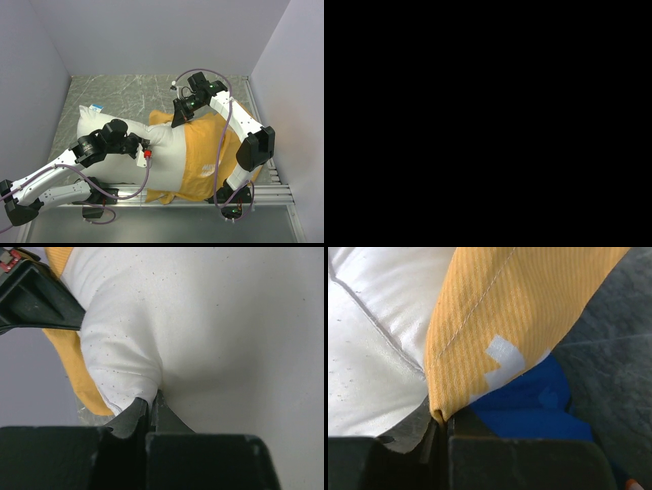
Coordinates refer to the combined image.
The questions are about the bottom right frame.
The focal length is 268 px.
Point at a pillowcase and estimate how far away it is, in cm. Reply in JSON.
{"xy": [520, 283], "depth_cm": 11.2}
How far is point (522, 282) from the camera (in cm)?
11.2
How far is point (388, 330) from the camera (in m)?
0.148
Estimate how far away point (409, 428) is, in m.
0.084
